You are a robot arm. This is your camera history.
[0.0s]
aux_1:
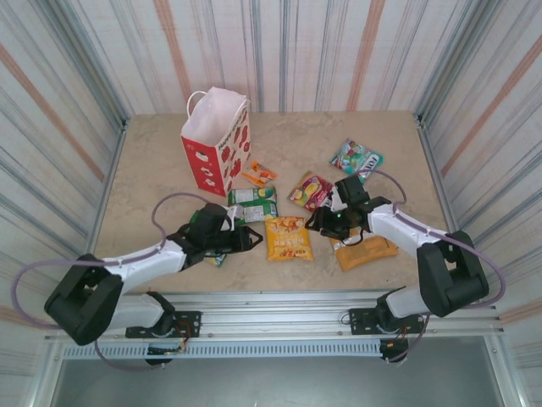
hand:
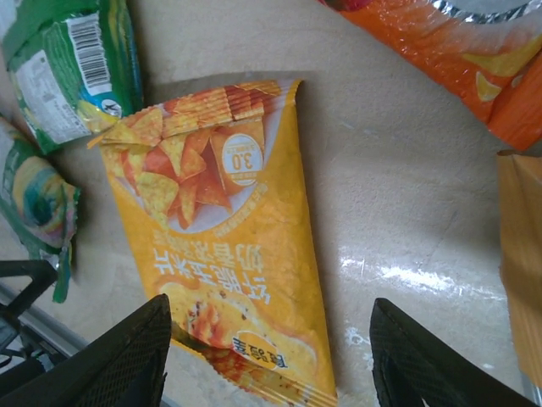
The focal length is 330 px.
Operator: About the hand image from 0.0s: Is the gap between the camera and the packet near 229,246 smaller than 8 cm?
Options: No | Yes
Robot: No
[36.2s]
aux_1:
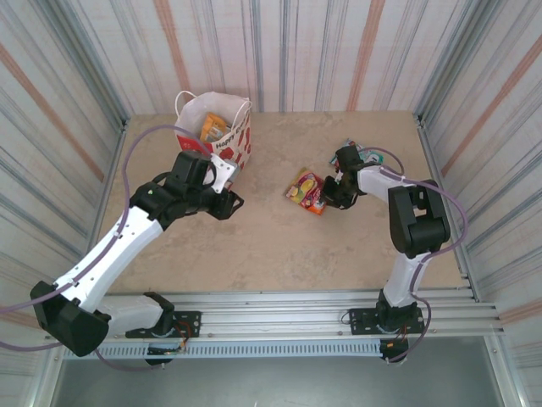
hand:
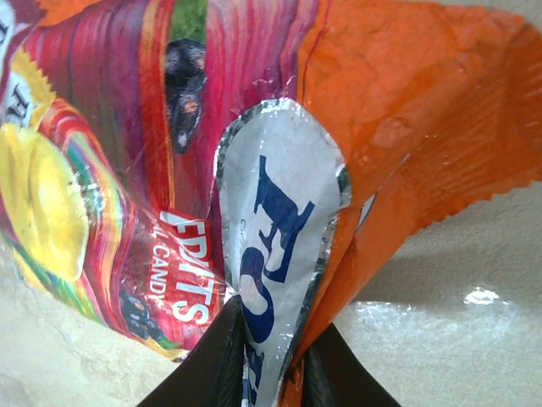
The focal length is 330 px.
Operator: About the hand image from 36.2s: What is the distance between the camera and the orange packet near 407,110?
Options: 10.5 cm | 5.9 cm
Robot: 5.9 cm
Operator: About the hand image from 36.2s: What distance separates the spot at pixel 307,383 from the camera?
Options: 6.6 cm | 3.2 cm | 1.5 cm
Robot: 6.6 cm
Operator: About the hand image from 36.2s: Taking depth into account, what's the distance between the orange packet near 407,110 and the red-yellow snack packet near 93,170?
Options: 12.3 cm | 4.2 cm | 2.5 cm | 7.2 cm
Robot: 7.2 cm
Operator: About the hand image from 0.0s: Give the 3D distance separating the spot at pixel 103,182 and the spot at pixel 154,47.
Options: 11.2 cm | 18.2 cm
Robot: 11.2 cm
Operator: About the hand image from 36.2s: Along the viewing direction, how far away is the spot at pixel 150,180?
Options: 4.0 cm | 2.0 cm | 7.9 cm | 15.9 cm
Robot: 7.9 cm
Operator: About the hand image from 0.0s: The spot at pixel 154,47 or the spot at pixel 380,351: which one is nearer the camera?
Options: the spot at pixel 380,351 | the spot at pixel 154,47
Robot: the spot at pixel 380,351
